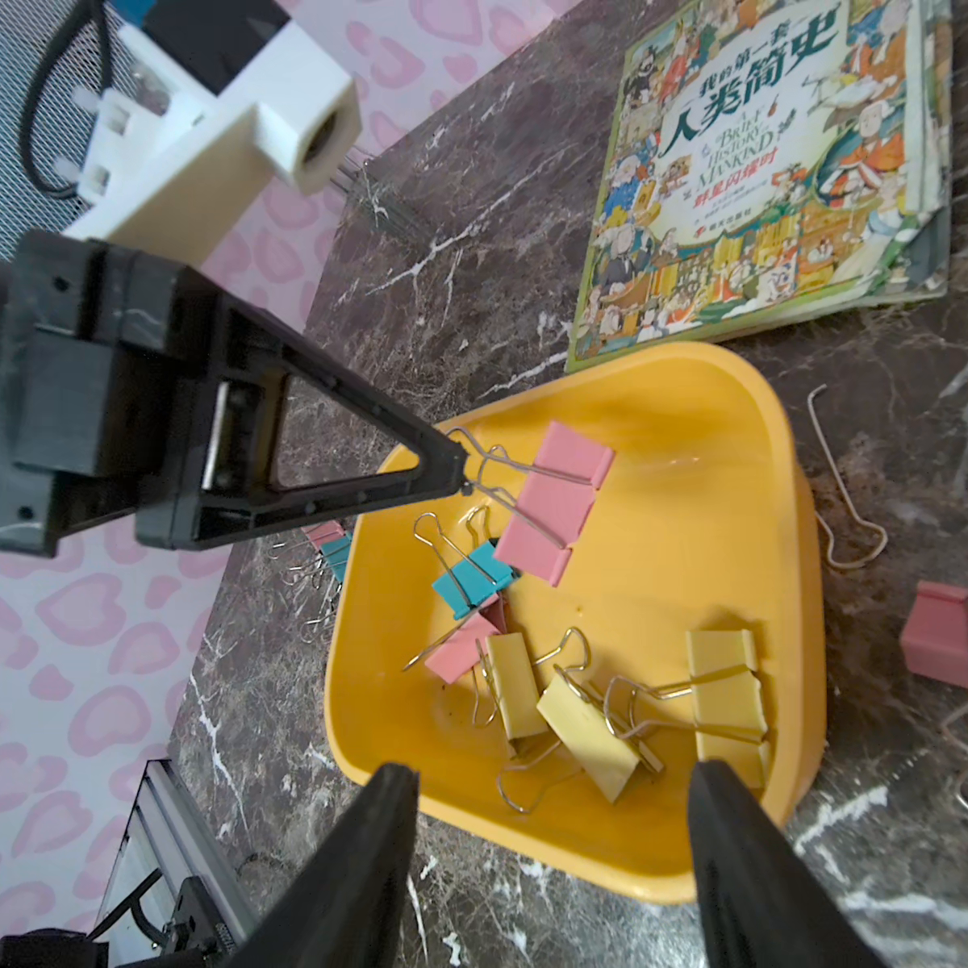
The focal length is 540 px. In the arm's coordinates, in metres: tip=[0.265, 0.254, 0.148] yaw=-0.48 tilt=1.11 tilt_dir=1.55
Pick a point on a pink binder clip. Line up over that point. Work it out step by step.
Pink binder clip: at (568, 472)
Spot straight below the gripper: (814, 791)
Offset right in the picture ≈ -0.033 m
Offset up in the picture ≈ 0.092 m
Picture right, in the arm's axes = (cos(yaw), sin(yaw)) = (cos(-0.48), sin(-0.48)) = (0.887, -0.462)
Picture up, in the arm's axes = (-sin(yaw), cos(yaw)) = (0.462, 0.887)
Move = offset right × picture right + offset up × picture up = -0.033 × (0.887, -0.462) + 0.092 × (0.462, 0.887) = (0.013, 0.097) m
New position = tip + move = (0.265, 0.254) + (0.013, 0.097) = (0.278, 0.351) m
Length of the move = √(0.013² + 0.097²) = 0.098 m
Lined up already (within 0.02 m)? 0.098 ≥ 0.02, so no
